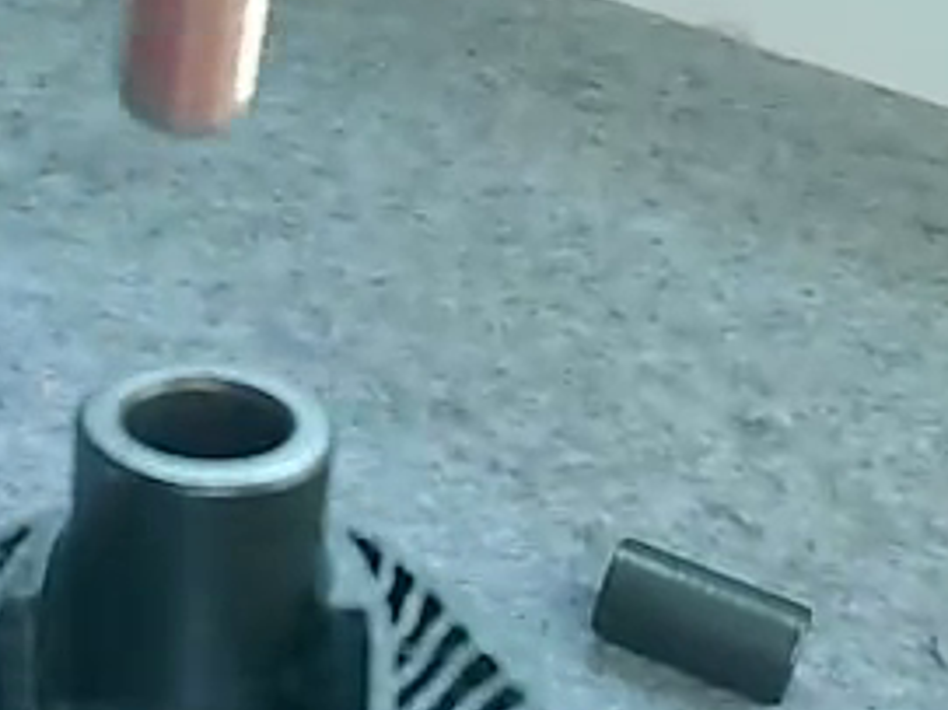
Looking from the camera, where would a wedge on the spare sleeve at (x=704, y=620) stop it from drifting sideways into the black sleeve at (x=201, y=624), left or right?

left

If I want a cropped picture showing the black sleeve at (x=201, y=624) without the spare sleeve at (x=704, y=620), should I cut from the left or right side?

right

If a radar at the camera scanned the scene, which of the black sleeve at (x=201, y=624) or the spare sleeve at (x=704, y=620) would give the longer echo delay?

the spare sleeve

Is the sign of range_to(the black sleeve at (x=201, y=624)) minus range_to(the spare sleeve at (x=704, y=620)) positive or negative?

negative

